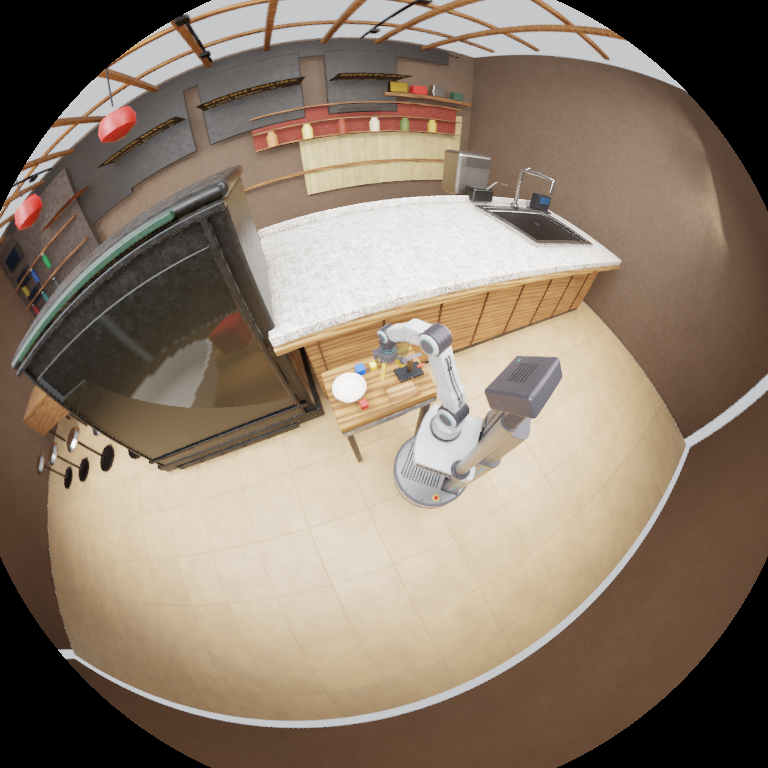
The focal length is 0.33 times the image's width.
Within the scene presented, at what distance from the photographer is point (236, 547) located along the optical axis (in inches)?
61.77

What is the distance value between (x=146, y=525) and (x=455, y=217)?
14.994 ft

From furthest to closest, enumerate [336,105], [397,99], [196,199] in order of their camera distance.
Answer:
1. [397,99]
2. [336,105]
3. [196,199]

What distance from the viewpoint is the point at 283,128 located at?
2284mm

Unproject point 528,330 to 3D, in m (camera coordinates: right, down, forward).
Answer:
(1.818, -0.673, 2.791)

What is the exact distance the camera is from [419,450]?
1081 mm

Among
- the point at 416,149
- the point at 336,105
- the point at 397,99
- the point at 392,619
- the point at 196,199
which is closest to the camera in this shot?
the point at 196,199

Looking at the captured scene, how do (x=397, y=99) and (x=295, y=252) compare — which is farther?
(x=397, y=99)

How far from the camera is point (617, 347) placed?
2.677 meters

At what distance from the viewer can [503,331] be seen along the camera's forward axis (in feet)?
8.603

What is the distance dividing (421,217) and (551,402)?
2285 millimetres

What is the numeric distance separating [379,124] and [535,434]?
519.9cm

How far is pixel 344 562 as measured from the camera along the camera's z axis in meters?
1.567

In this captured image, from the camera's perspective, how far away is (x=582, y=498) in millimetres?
1690

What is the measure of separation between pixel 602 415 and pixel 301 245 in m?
3.527

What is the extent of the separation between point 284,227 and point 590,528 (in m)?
4.087

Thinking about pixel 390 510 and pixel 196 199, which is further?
pixel 390 510

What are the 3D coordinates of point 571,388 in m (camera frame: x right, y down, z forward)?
(2.120, 0.051, 2.327)

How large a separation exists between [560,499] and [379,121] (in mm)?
5975

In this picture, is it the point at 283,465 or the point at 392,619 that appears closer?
the point at 392,619

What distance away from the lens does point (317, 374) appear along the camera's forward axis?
6.433 ft

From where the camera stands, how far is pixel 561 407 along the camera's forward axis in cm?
220.9

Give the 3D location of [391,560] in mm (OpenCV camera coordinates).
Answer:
(56, 1316, 1576)
